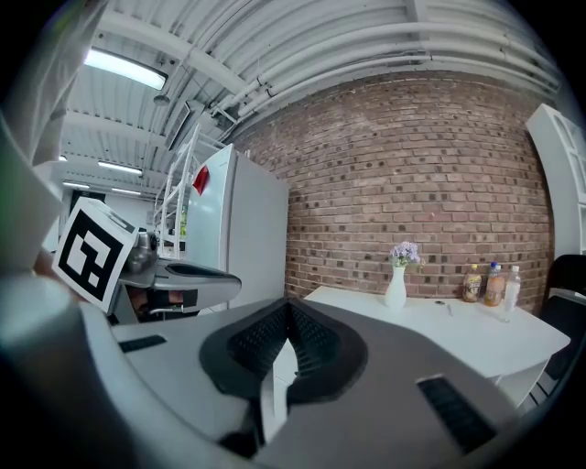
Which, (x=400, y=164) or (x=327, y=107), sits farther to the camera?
(x=327, y=107)

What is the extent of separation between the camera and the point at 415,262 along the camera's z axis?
1.690 feet

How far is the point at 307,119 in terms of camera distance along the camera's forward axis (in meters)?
1.067

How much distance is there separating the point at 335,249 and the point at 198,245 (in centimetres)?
83.3

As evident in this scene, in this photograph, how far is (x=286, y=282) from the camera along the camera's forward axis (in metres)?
1.074

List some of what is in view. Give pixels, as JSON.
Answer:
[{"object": "ceiling strip", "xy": [119, 65]}]

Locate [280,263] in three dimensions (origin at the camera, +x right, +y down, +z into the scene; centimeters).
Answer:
(-7.9, 22.4, 96.3)

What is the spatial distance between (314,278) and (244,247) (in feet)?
1.777

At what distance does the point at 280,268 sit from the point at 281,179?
0.762 m

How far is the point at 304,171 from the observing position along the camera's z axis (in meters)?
1.052

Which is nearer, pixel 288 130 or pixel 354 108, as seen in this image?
pixel 354 108

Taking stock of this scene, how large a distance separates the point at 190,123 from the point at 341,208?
2.325 metres

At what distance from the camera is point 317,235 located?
3.152 ft

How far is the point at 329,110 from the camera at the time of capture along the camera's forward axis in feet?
3.114

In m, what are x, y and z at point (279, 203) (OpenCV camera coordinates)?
(-0.084, -0.195, 0.949)

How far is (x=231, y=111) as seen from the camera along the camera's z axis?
4.326ft

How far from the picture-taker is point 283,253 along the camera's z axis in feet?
3.259

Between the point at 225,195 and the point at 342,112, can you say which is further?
the point at 342,112
